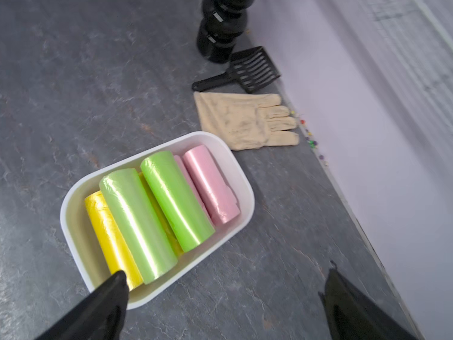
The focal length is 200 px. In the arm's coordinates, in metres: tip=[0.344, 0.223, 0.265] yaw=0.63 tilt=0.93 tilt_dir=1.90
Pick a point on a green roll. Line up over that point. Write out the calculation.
Green roll: at (193, 229)
Where the gripper would land: (171, 271)
Gap right in the image ≈ 0.023 m
Gap up in the image ≈ 0.047 m
Image right, in the arm's axes = (cos(yaw), sin(yaw)) = (cos(0.63), sin(0.63)) = (0.808, 0.589)
Image up, in the arm's axes = (-sin(yaw), cos(yaw)) = (-0.589, 0.808)
Move = gap right * image right + gap up * image up = 0.023 * (0.808, 0.589) + 0.047 * (-0.589, 0.808) = (-0.009, 0.052) m
Goal = tip + move = (0.344, 0.223) + (-0.009, 0.052) = (0.335, 0.275) m
Distance to move = sqrt((-0.009)^2 + 0.052^2) = 0.053 m
Lined up already (within 0.02 m)? 0.053 >= 0.02, so no
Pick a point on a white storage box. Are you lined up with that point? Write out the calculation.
White storage box: at (75, 222)
Where the gripper would land: (171, 271)
Gap right in the image ≈ -0.116 m
Gap up in the image ≈ 0.049 m
Image right, in the arm's axes = (cos(yaw), sin(yaw)) = (cos(0.63), sin(0.63)) = (0.808, 0.589)
Image up, in the arm's axes = (-sin(yaw), cos(yaw)) = (-0.589, 0.808)
Move = gap right * image right + gap up * image up = -0.116 * (0.808, 0.589) + 0.049 * (-0.589, 0.808) = (-0.123, -0.029) m
Goal = tip + move = (0.344, 0.223) + (-0.123, -0.029) = (0.221, 0.194) m
Distance to move = sqrt((-0.123)^2 + (-0.029)^2) = 0.126 m
Lined up (within 0.02 m)? 0.126 >= 0.02, so no
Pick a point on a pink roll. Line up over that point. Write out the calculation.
Pink roll: at (217, 196)
Where the gripper would land: (171, 271)
Gap right in the image ≈ 0.068 m
Gap up in the image ≈ 0.102 m
Image right, in the arm's axes = (cos(yaw), sin(yaw)) = (cos(0.63), sin(0.63)) = (0.808, 0.589)
Image up, in the arm's axes = (-sin(yaw), cos(yaw)) = (-0.589, 0.808)
Move = gap right * image right + gap up * image up = 0.068 * (0.808, 0.589) + 0.102 * (-0.589, 0.808) = (-0.005, 0.122) m
Goal = tip + move = (0.344, 0.223) + (-0.005, 0.122) = (0.339, 0.345) m
Distance to move = sqrt((-0.005)^2 + 0.122^2) = 0.122 m
Lined up already (within 0.02 m)? 0.122 >= 0.02, so no
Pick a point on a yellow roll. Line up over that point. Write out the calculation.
Yellow roll: at (113, 245)
Where the gripper would land: (171, 271)
Gap right in the image ≈ -0.071 m
Gap up in the image ≈ 0.027 m
Image right, in the arm's axes = (cos(yaw), sin(yaw)) = (cos(0.63), sin(0.63)) = (0.808, 0.589)
Image up, in the arm's axes = (-sin(yaw), cos(yaw)) = (-0.589, 0.808)
Move = gap right * image right + gap up * image up = -0.071 * (0.808, 0.589) + 0.027 * (-0.589, 0.808) = (-0.073, -0.020) m
Goal = tip + move = (0.344, 0.223) + (-0.073, -0.020) = (0.271, 0.203) m
Distance to move = sqrt((-0.073)^2 + (-0.020)^2) = 0.076 m
Lined up already (within 0.02 m)? 0.076 >= 0.02, so no
